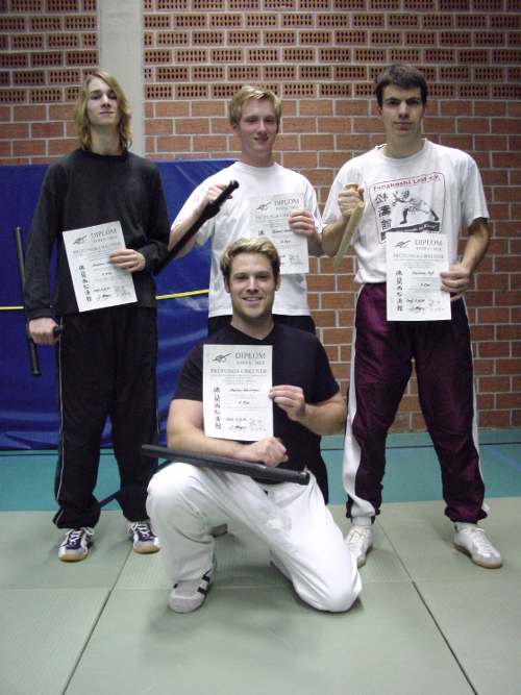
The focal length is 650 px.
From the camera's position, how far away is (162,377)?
177 inches

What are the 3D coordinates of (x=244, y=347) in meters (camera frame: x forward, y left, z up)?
(2.26, 0.06, 0.00)

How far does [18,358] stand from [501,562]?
335 cm

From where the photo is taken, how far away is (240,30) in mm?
4773

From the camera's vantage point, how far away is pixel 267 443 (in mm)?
2102

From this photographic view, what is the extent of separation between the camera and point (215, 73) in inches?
189

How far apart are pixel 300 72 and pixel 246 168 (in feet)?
8.10

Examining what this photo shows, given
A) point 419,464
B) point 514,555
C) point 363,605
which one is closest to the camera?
point 363,605

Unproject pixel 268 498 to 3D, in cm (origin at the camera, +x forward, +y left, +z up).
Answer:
(226, -3, -53)

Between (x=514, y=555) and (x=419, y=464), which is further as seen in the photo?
(x=419, y=464)

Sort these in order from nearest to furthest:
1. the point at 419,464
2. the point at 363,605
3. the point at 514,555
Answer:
1. the point at 363,605
2. the point at 514,555
3. the point at 419,464

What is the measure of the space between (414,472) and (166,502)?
2238 millimetres

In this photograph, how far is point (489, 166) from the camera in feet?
16.1

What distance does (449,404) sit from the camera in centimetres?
261

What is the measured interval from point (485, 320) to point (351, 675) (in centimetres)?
368

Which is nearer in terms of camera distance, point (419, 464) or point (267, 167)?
point (267, 167)

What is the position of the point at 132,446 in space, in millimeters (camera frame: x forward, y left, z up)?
(2775, 547, -424)

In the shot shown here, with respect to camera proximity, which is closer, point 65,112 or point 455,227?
point 455,227

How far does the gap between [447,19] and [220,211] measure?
3.25 meters

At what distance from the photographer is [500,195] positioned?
194 inches

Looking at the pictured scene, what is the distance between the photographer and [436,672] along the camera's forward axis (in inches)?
72.3

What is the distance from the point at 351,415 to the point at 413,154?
111cm

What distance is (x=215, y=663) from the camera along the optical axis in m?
1.89
